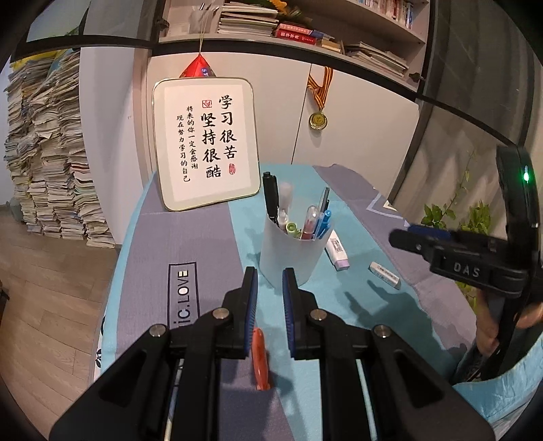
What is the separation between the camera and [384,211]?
0.447m

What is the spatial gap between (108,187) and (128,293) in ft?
2.014

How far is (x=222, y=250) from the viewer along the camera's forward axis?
11.45 inches

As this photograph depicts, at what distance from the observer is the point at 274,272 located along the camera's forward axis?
242 millimetres

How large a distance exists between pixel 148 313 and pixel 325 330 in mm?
213

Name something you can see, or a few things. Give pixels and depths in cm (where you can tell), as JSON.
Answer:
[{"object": "white pen cup", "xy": [292, 251], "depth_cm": 20.8}, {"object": "dark pen", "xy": [325, 201]}, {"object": "medal", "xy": [318, 120], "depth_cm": 63.0}, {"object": "orange pen", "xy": [260, 360], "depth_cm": 16.7}, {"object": "framed calligraphy board", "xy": [207, 149], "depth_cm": 33.8}, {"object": "white eraser", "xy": [384, 274], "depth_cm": 28.3}]

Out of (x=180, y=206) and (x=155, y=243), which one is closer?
(x=155, y=243)

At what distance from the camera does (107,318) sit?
0.168 m

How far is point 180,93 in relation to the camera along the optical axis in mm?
285

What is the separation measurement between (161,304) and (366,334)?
0.733ft

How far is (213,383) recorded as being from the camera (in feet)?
0.149

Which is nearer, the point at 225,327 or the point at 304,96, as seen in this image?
the point at 225,327

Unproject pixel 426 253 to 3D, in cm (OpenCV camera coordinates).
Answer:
(12.7, 2.7, 13.7)

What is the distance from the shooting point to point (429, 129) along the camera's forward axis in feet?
2.230

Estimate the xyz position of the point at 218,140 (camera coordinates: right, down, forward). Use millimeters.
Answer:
(-97, -144, 344)

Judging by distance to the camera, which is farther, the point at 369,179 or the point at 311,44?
the point at 369,179

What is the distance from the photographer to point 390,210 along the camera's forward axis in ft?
1.491
